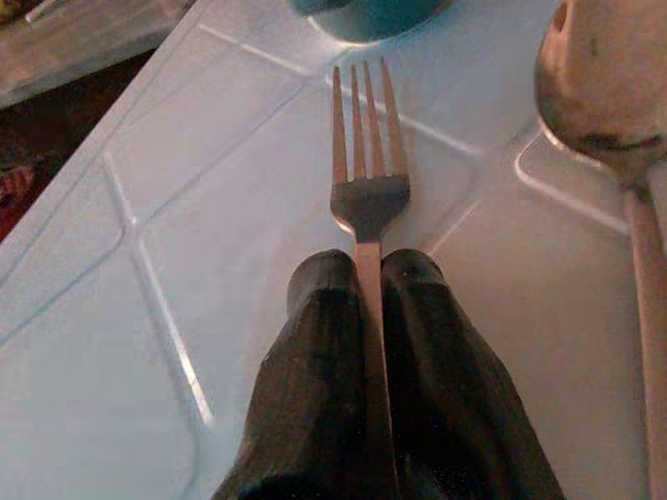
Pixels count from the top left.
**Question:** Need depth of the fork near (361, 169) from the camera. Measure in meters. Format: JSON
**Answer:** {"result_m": 0.129}

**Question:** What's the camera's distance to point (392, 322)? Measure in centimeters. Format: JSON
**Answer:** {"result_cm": 7.6}

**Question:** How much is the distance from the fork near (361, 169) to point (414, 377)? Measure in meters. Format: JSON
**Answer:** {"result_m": 0.079}

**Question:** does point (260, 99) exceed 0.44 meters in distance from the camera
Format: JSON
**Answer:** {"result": false}

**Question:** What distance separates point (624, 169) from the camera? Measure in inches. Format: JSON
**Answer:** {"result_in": 3.9}

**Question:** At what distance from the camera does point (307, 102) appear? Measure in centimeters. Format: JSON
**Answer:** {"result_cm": 17.0}

